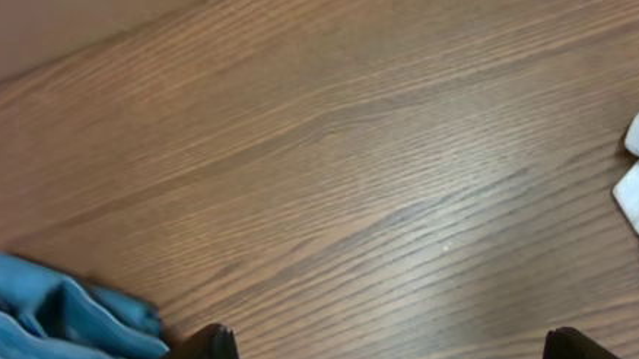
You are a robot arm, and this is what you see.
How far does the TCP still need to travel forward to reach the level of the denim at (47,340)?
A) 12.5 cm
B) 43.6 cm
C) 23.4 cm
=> C)
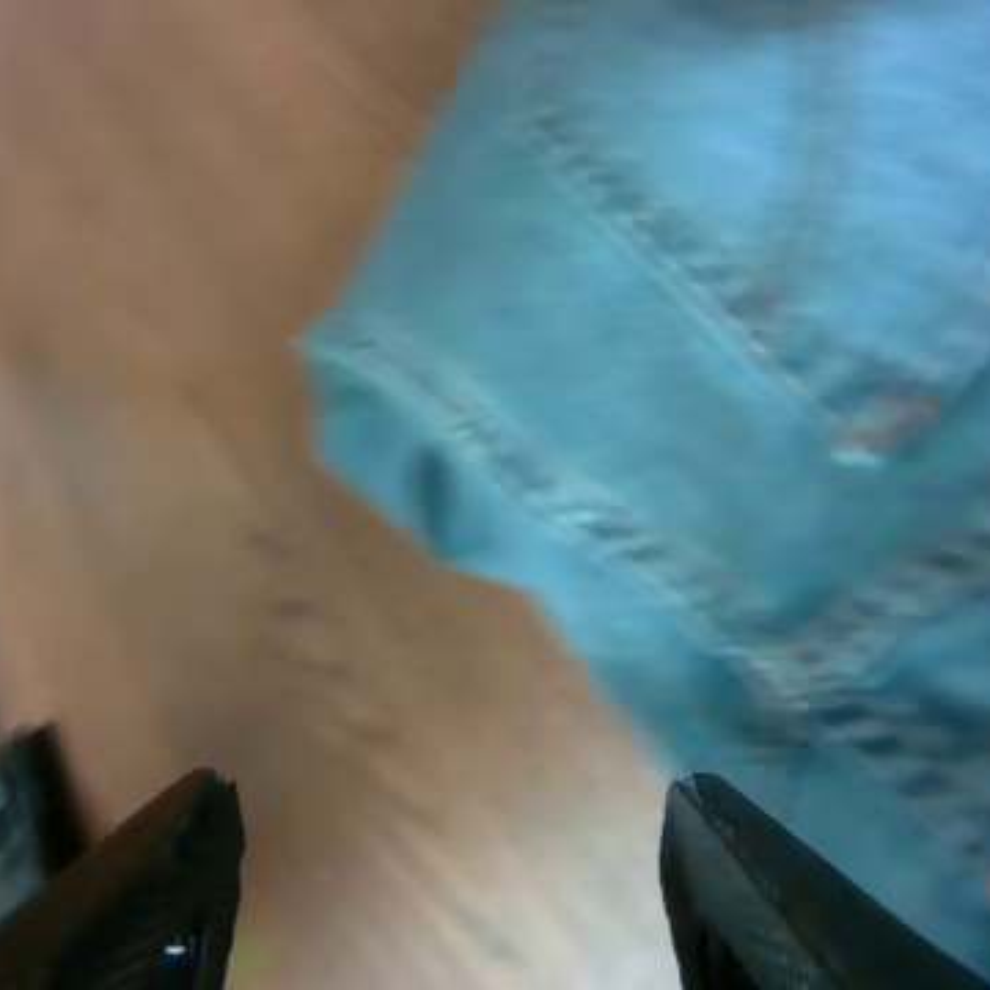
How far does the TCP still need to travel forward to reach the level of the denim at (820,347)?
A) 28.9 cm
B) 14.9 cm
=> B)
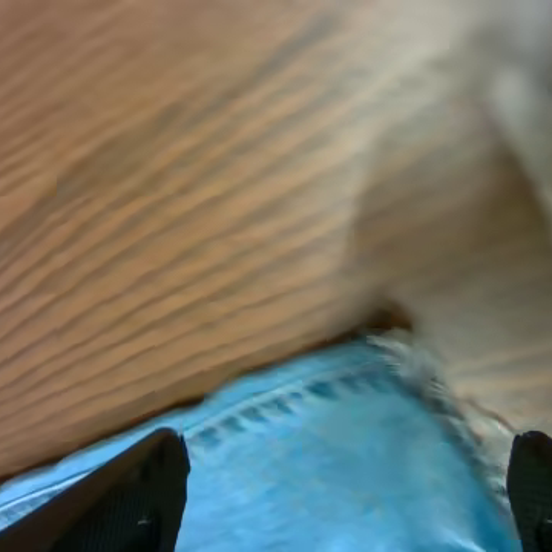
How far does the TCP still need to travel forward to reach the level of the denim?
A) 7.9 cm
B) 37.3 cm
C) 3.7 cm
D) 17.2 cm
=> A)
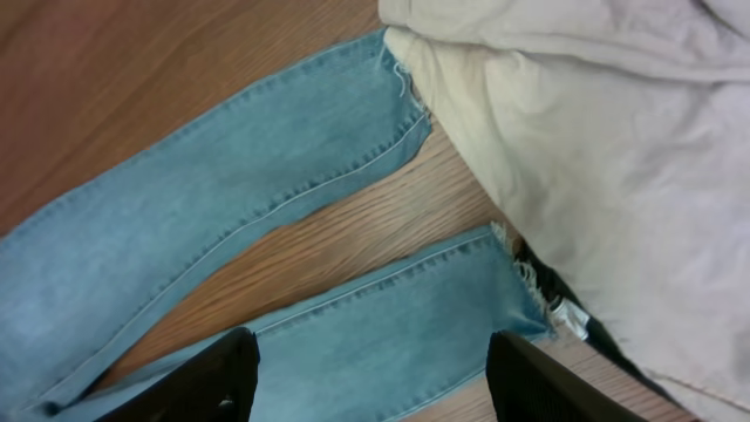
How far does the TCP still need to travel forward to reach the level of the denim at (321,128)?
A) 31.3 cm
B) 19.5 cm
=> A)
